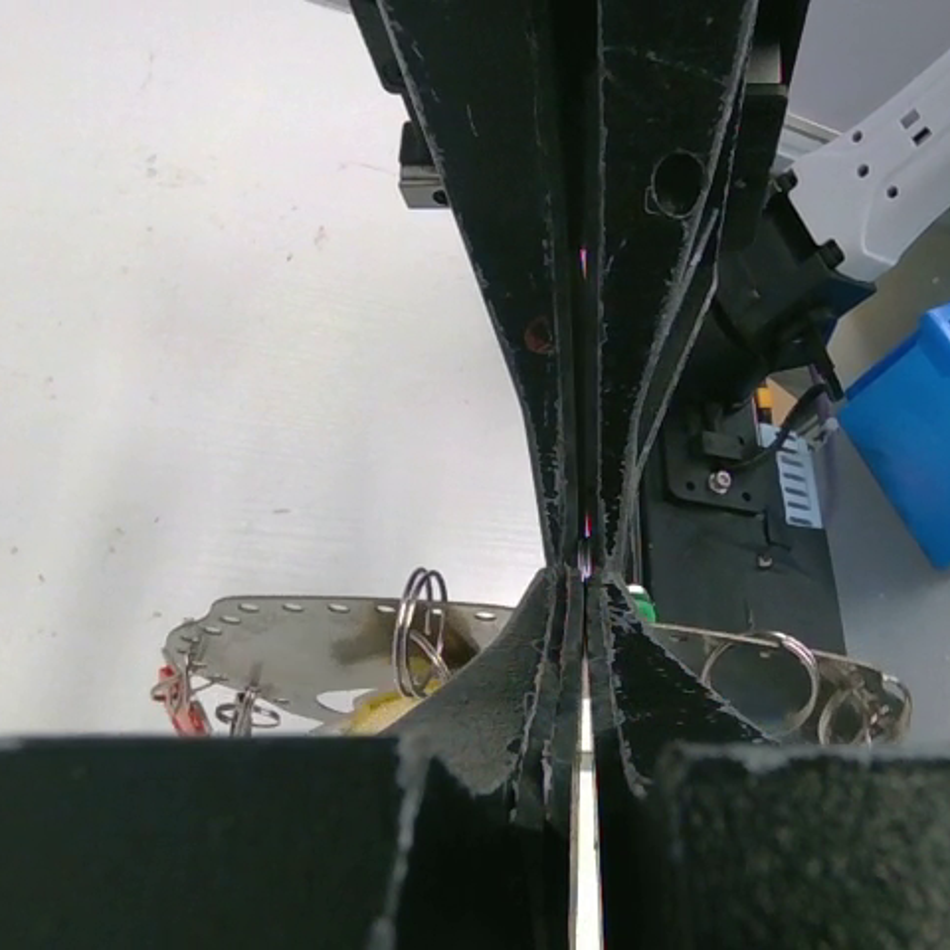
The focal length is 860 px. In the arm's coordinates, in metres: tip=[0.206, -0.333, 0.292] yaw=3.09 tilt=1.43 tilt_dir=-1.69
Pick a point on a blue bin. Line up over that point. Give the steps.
Blue bin: pixel (943, 440)
Where the gripper would land: (333, 827)
Error right in the picture ≈ 0.322 m
Error up in the picture ≈ 0.238 m
Picture right, in the arm's axes = (cos(yaw), sin(yaw)) = (cos(3.09), sin(3.09)) = (-0.999, 0.052)
Picture up, in the arm's axes = (-sin(yaw), cos(yaw)) = (-0.052, -0.999)
Move = error right · picture right + error up · picture up = 0.322 · (-0.999, 0.052) + 0.238 · (-0.052, -0.999) = (-0.334, -0.221) m
New position = tip + move = (0.206, -0.333) + (-0.334, -0.221) = (-0.128, -0.554) m
Distance to move = √((-0.334)² + (-0.221)²) = 0.400 m
Already lined up (within 0.02 m)? 0.400 ≥ 0.02, so no
